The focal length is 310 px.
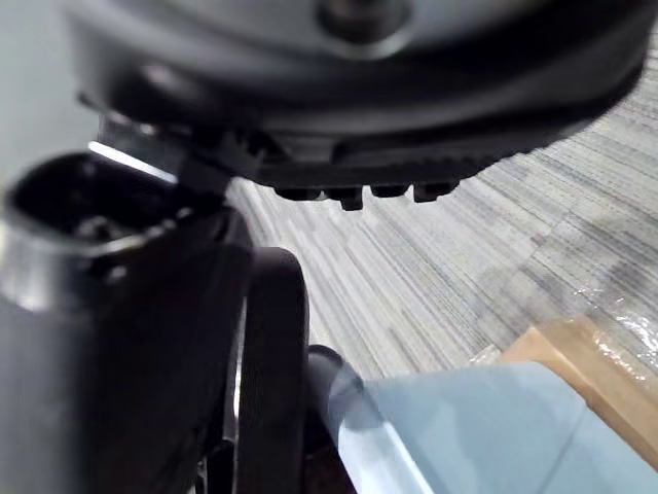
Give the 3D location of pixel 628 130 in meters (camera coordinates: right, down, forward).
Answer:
(0.522, -0.224, 0.552)

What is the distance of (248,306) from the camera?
13.4 centimetres

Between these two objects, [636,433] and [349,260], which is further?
[349,260]

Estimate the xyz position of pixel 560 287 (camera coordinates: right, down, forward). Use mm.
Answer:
(436, 63, 611)

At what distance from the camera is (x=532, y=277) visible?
64.9cm

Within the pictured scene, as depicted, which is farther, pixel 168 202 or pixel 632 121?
pixel 632 121

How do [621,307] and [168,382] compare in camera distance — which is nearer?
[168,382]

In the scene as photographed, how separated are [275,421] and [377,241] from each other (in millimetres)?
859

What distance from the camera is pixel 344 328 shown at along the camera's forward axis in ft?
3.41

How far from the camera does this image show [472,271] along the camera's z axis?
0.74 m

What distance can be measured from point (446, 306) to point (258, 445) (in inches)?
27.66

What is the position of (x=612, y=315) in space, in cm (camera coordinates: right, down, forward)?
(48.6, 10.6, 55.2)

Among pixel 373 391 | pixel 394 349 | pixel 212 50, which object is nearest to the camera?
pixel 212 50

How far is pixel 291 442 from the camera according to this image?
142 millimetres

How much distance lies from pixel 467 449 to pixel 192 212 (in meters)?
0.19

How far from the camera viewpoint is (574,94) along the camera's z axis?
4.9 centimetres

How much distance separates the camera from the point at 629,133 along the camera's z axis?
551 mm

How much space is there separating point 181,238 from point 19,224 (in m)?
0.02

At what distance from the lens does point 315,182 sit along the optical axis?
0.263 ft

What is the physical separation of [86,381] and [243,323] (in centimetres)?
9.1

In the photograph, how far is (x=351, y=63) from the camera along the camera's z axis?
43 mm

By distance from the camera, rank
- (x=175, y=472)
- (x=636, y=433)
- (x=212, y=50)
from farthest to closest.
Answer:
(x=636, y=433) → (x=175, y=472) → (x=212, y=50)

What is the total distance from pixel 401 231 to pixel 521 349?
1.752 ft
